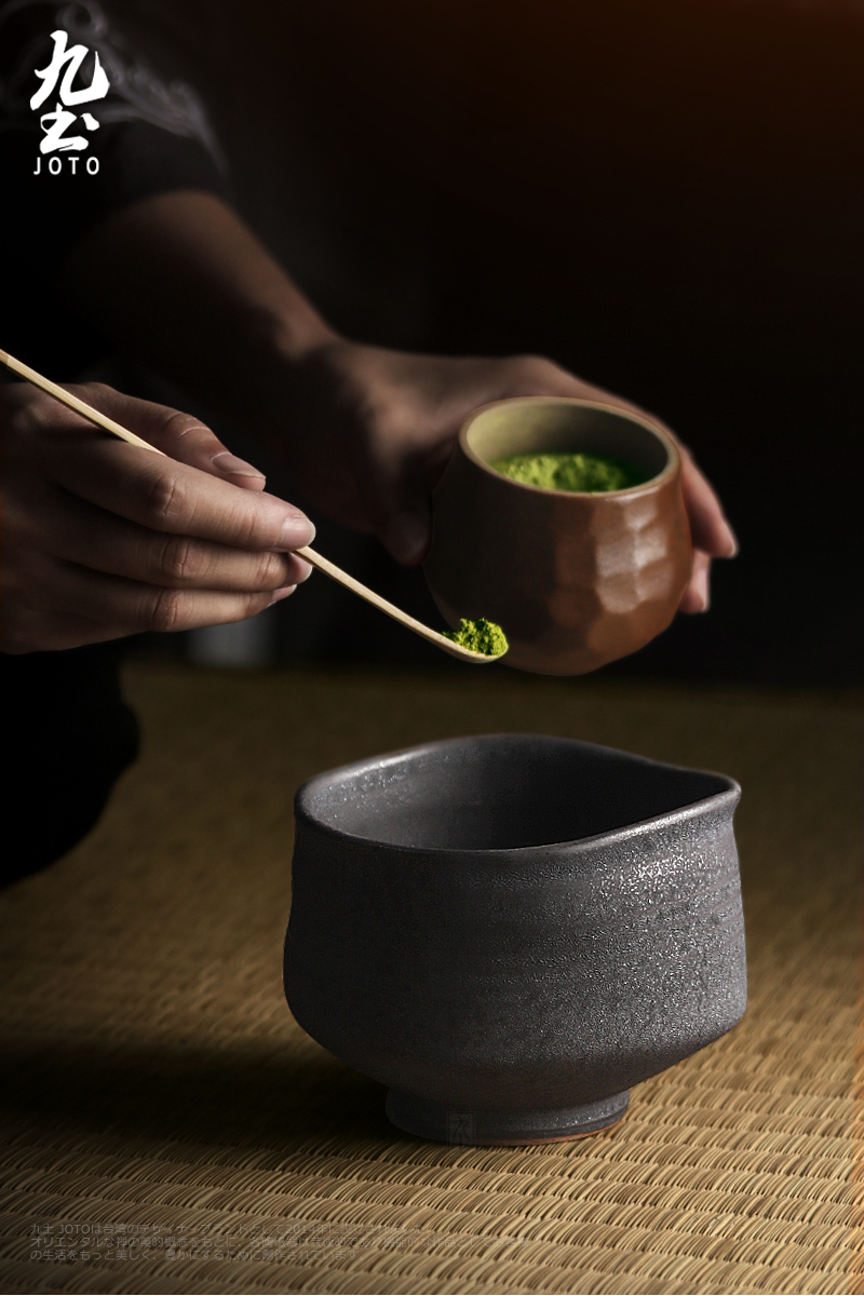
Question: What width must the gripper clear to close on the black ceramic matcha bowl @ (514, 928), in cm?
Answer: roughly 12.0 cm

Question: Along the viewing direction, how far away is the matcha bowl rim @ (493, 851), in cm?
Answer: roughly 51.9 cm

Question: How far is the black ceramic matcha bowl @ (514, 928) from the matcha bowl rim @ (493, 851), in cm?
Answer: roughly 2.1 cm

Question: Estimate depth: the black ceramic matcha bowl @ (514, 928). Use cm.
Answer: roughly 52.2 cm

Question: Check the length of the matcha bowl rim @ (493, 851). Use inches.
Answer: roughly 4.7 in

